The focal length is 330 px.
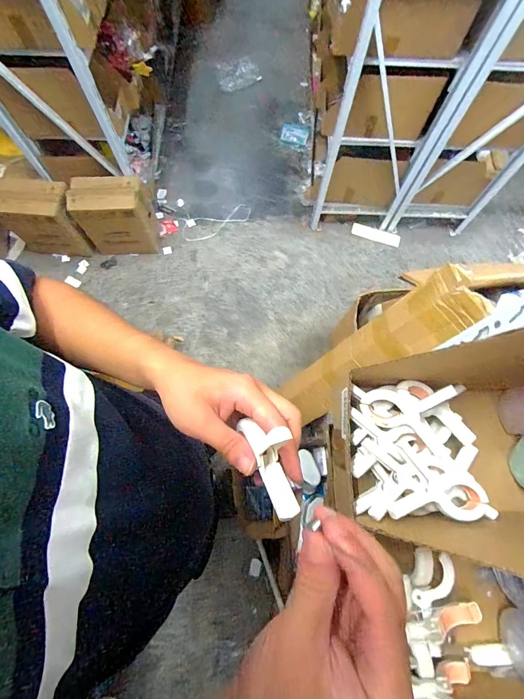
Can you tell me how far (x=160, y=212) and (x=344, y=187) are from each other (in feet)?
3.283

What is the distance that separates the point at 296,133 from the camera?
1.977 m

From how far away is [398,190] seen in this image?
1.619m

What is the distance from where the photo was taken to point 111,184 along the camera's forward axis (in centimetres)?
150.2

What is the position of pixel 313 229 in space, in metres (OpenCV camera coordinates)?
(0.280, -0.654, 1.807)

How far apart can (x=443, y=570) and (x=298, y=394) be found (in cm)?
82.7

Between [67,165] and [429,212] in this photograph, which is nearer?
[67,165]

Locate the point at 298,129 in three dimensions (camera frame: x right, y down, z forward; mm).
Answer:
(221, -1323, 1994)

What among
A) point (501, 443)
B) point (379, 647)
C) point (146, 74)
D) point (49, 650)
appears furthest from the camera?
point (146, 74)

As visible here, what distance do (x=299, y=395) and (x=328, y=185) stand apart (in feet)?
3.508

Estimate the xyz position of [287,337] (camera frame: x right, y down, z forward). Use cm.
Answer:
(12.8, -6.2, 168.4)

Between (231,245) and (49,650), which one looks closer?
(49,650)

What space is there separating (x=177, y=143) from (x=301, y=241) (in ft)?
2.959

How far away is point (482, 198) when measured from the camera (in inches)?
64.23

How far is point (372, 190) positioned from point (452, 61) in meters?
0.573

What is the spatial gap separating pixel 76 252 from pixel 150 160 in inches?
23.77

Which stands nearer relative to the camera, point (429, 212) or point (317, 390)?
point (317, 390)

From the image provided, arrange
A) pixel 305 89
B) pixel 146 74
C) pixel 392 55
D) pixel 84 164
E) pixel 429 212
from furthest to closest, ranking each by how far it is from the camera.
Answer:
pixel 305 89, pixel 429 212, pixel 84 164, pixel 146 74, pixel 392 55

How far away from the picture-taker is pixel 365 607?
156 millimetres

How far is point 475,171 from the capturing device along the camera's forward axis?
1.486m

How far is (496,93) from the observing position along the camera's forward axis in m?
1.185

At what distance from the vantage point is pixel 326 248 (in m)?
1.804

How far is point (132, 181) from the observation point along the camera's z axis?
1544mm
